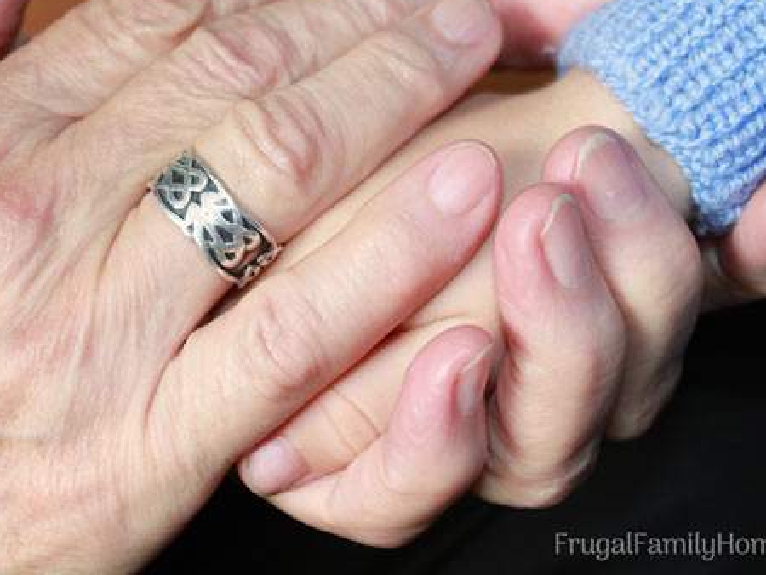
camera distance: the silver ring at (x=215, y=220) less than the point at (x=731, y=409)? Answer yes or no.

Yes.

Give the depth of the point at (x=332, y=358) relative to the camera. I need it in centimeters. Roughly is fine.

Roughly 26 centimeters from the viewpoint.

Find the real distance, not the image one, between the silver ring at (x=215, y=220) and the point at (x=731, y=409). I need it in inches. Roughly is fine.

The distance is about 4 inches.

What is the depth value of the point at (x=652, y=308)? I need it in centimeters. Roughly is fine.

Approximately 27 centimeters.

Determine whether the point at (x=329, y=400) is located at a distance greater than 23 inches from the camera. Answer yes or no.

No.

